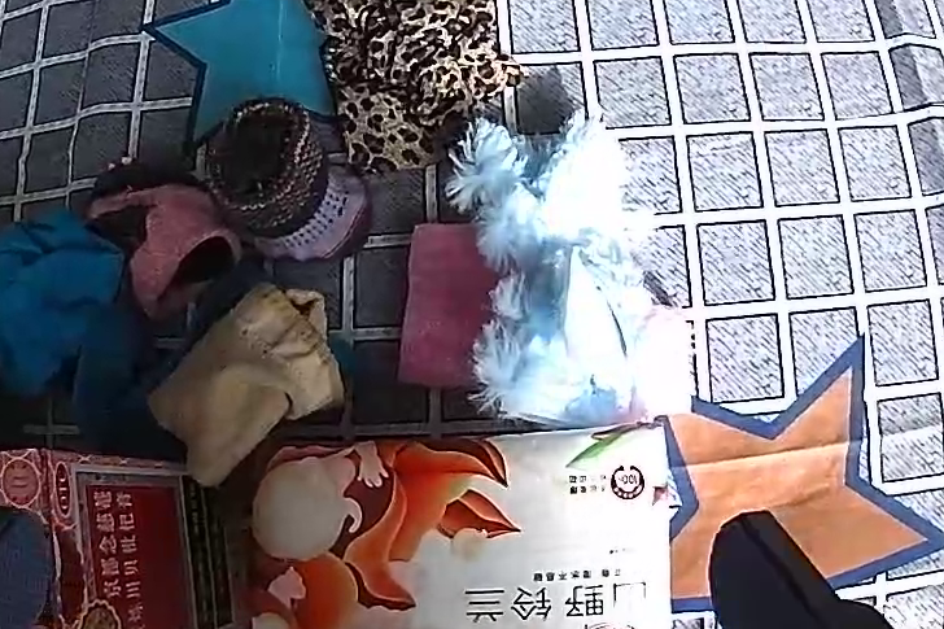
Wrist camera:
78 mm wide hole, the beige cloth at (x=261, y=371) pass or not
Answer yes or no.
yes
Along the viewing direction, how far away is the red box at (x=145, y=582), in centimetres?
26.0 cm
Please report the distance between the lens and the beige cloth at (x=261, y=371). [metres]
0.294 m
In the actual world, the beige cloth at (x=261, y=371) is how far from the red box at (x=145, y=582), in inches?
3.5 in
